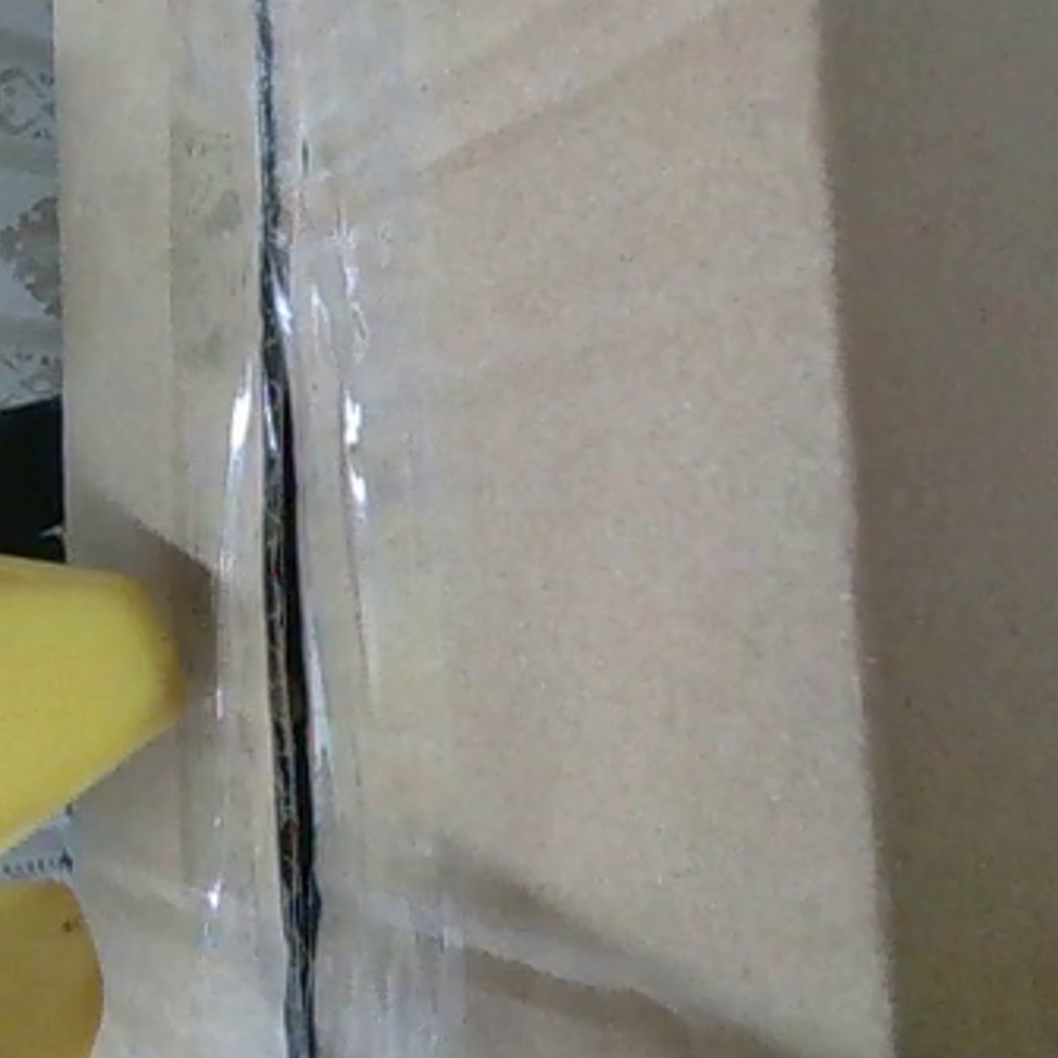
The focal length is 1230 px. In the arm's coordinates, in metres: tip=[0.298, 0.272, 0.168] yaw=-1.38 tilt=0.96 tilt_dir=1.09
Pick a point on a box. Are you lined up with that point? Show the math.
Box: at (779, 209)
Where the gripper would land if it went straight down: (708, 936)
Offset right in the picture ≈ 0.023 m
Offset up in the picture ≈ 0.049 m
Picture right, in the arm's axes = (cos(yaw), sin(yaw)) = (cos(-1.38), sin(-1.38)) = (0.190, -0.982)
Picture up, in the arm's axes = (-sin(yaw), cos(yaw)) = (0.982, 0.190)
Move = offset right × picture right + offset up × picture up = 0.023 × (0.190, -0.982) + 0.049 × (0.982, 0.190) = (0.052, -0.013) m
New position = tip + move = (0.298, 0.272) + (0.052, -0.013) = (0.350, 0.259) m
Distance to move = √(0.052² + (-0.013)²) = 0.054 m
Lined up (within 0.02 m)? 0.054 ≥ 0.02, so no
